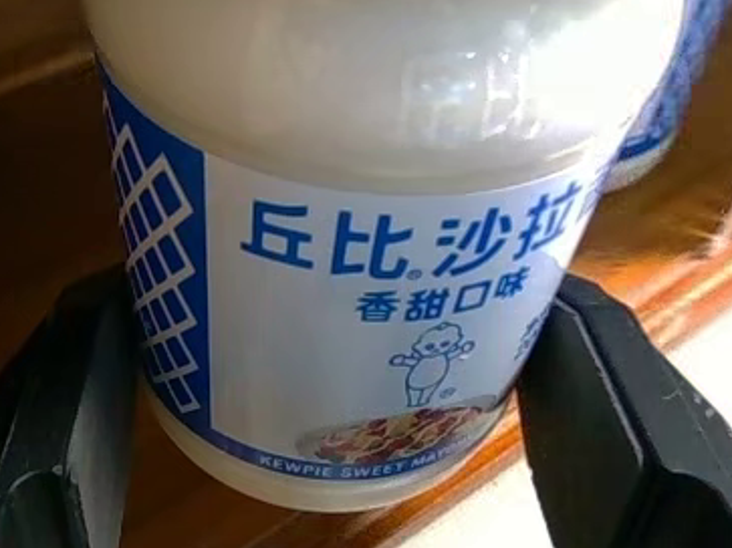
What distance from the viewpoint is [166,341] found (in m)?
0.091

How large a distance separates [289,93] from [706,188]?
131 mm

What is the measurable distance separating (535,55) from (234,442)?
6.0 centimetres

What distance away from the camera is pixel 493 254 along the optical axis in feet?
0.240

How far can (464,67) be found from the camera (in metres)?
0.061

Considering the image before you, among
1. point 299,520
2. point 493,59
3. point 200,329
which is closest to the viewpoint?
point 493,59

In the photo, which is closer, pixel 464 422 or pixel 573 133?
pixel 573 133

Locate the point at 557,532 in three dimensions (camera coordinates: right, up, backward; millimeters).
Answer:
(22, -30, -97)

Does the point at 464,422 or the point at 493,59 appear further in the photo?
the point at 464,422

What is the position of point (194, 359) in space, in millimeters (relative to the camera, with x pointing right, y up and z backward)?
(-19, -10, -88)

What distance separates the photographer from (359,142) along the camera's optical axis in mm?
62

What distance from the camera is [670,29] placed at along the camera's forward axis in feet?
0.235

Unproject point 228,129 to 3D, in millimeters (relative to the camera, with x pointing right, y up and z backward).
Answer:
(-11, 12, -63)

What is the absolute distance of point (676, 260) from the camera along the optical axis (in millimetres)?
161

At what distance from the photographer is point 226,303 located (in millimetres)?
78

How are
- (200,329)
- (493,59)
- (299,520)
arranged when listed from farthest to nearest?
(299,520) → (200,329) → (493,59)

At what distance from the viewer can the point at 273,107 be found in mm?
61

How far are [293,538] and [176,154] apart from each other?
0.069 metres

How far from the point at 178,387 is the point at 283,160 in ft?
0.141

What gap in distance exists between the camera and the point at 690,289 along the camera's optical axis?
0.520 feet

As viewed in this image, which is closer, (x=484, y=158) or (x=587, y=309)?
(x=484, y=158)

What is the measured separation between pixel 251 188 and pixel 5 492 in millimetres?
34

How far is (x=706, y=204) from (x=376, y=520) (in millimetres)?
95
